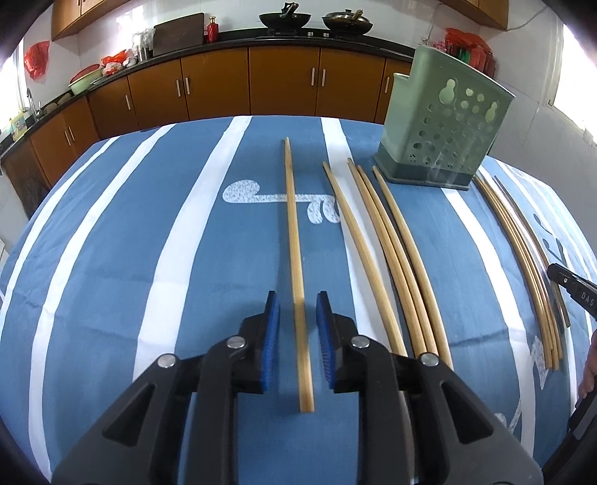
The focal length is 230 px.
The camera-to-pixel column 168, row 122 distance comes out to 1110 mm.
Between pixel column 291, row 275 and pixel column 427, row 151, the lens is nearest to pixel column 291, row 275.
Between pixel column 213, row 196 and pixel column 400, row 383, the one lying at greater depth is pixel column 213, row 196.
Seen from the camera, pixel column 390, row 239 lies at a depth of 160 mm.
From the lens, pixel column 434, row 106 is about 147 mm away.
